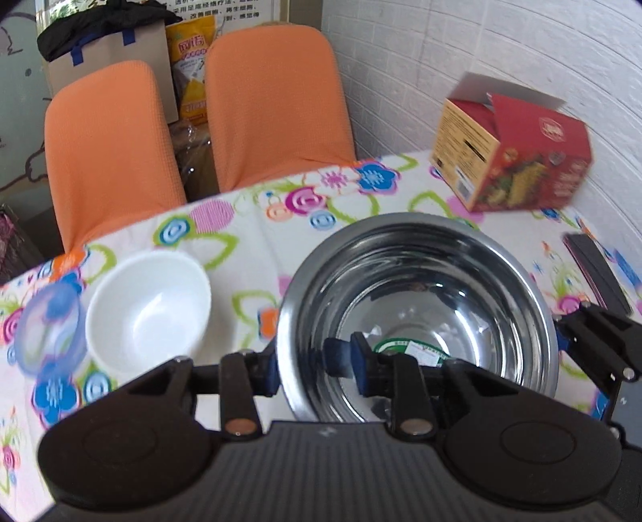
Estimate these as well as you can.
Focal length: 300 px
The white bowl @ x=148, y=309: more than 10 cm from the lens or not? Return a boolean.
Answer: true
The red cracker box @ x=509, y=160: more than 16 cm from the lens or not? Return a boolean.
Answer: true
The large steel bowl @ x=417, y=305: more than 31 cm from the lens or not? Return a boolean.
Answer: false
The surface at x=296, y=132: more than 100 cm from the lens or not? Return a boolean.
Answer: false
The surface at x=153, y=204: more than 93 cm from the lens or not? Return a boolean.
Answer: false
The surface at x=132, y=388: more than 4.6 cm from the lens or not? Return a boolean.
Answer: true
